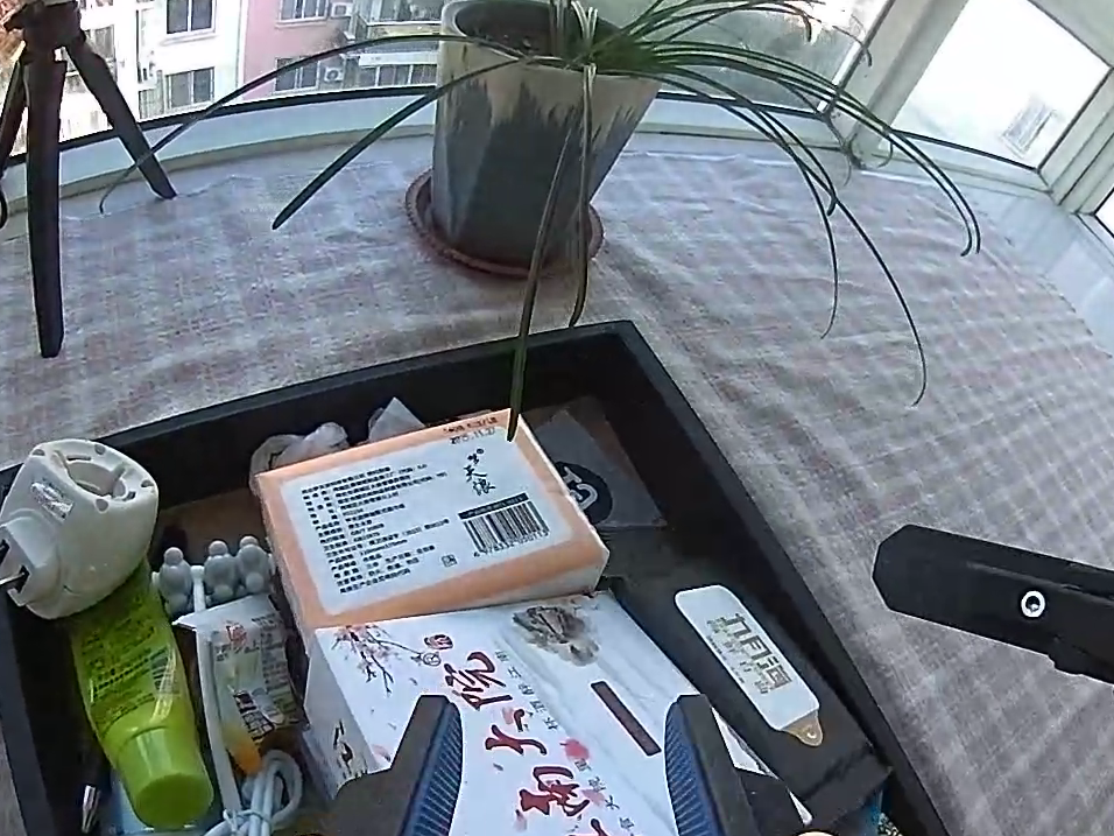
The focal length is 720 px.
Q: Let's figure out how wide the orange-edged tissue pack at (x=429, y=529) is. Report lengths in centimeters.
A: ~10.9cm
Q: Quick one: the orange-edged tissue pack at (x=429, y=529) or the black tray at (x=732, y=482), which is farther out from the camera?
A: The black tray
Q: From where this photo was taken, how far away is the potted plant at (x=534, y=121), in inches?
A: ~12.8in
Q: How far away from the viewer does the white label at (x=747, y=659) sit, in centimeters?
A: ~26.4cm
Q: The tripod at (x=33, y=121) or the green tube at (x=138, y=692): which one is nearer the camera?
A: The green tube
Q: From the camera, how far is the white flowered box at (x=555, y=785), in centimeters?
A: ~18.4cm
